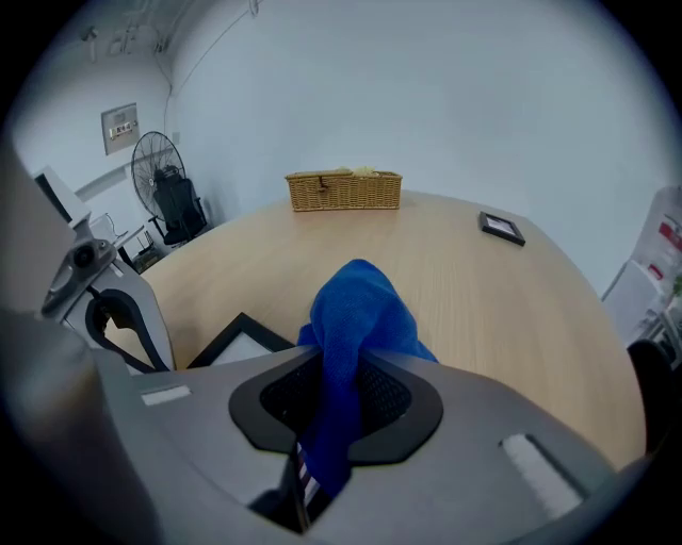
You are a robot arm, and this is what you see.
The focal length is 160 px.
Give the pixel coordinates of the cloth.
(358,311)
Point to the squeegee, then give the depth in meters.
I don't see any squeegee in this image.
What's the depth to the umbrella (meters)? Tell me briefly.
No umbrella in view, so I can't say.
